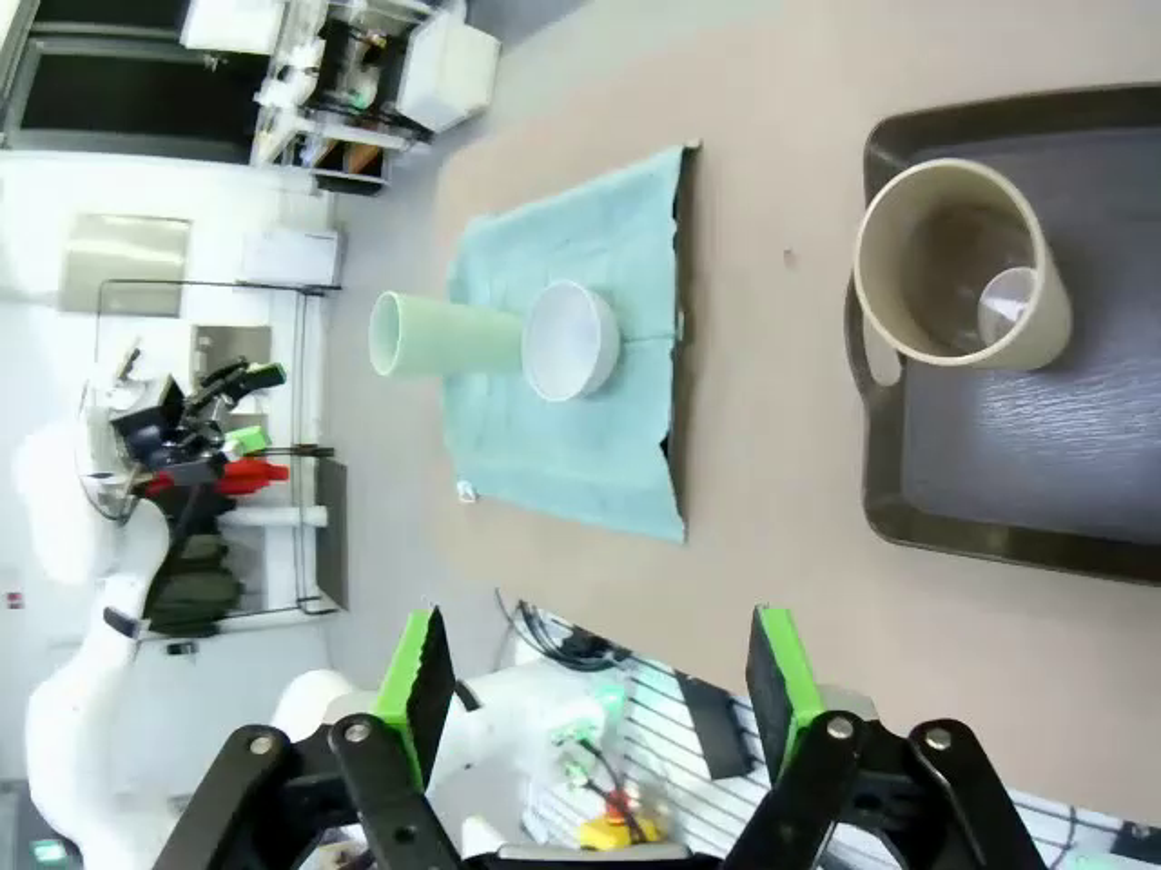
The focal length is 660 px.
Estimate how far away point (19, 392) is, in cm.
286.3
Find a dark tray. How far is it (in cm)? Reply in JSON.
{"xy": [1009, 466], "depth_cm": 35.0}
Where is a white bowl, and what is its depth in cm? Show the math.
Pixel: (570, 345)
Opposite edges: (571, 281), (571, 397)
Span in pixels = 397 - 281 = 116 px
Actual span ≈ 11.2 cm
Depth = focal length × actual span / span in pixels = 660 × 11.2 / 116 = 63.7 cm
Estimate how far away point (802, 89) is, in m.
0.45
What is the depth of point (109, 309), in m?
3.23
